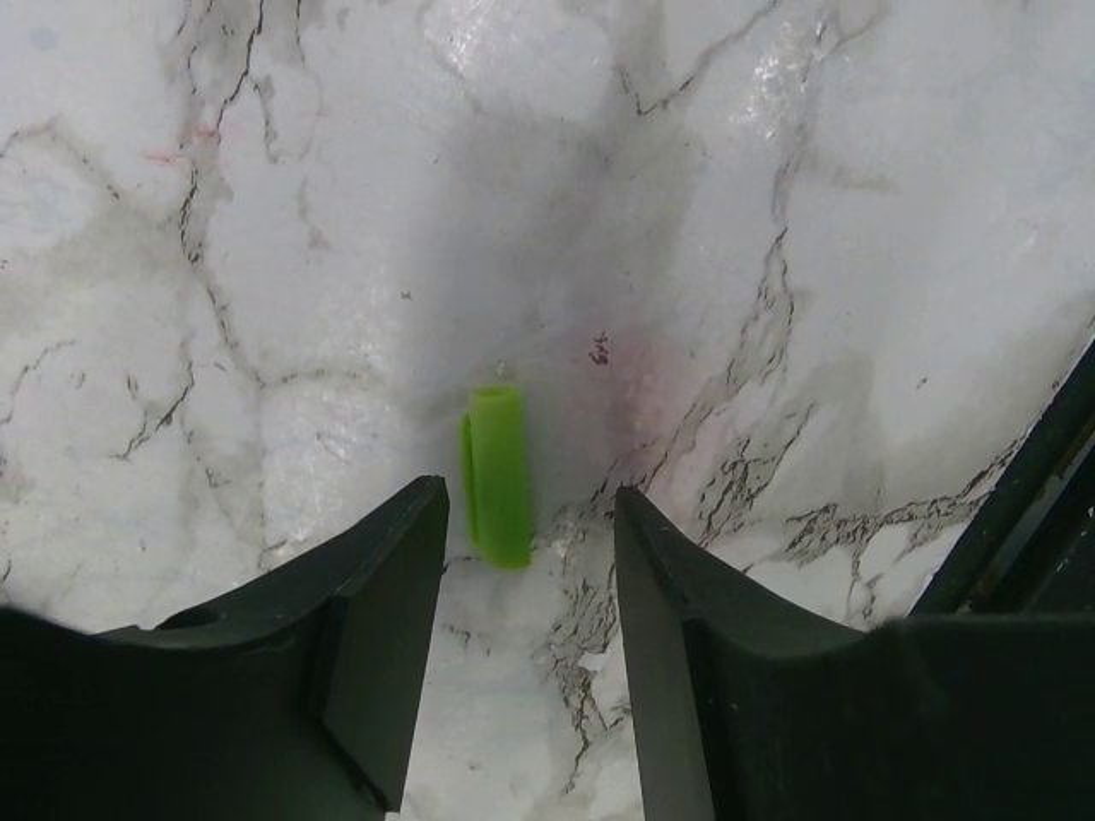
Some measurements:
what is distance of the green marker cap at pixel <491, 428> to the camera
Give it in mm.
Close to 149 millimeters.
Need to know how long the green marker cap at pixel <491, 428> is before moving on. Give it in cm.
Roughly 4.2 centimeters at its longest.
